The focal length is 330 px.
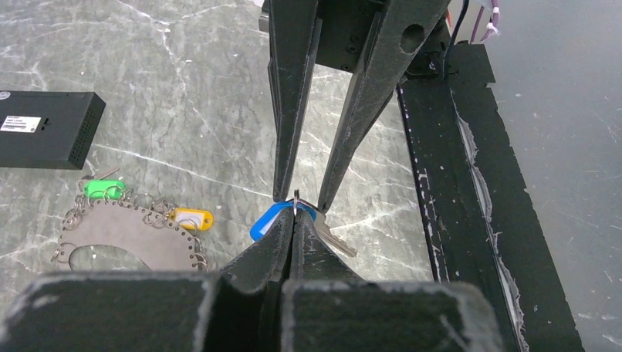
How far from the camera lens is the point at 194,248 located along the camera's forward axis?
1.167ft

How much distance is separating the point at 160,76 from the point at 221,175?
185 mm

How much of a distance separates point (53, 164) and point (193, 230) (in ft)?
0.64

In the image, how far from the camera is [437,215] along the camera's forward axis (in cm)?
36.2

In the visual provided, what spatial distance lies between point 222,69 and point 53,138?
223mm

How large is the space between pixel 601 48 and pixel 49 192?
0.73m

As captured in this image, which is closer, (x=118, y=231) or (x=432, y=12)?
(x=432, y=12)

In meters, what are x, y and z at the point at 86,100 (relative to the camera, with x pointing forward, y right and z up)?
(0.418, -0.284, 0.095)

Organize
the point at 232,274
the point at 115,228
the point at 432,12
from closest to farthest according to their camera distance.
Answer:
the point at 232,274
the point at 432,12
the point at 115,228

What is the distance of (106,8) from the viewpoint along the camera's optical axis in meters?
0.52

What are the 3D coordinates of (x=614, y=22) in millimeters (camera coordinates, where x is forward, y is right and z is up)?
(458, 420, 212)

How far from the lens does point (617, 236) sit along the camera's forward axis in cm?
34.1

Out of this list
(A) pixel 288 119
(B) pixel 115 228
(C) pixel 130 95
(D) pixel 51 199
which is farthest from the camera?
(C) pixel 130 95

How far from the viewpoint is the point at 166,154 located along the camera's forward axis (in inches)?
16.13

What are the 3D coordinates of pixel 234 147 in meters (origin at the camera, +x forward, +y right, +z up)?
(0.409, -0.093, 0.035)

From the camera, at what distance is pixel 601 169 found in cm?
37.2

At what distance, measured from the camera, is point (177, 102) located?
0.44m

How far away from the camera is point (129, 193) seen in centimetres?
38.9

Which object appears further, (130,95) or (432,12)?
(130,95)

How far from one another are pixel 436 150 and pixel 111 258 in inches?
15.19

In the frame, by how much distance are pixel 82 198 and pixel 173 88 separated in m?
0.18

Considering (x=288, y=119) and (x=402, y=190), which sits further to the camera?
(x=402, y=190)

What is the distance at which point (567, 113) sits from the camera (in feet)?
1.32
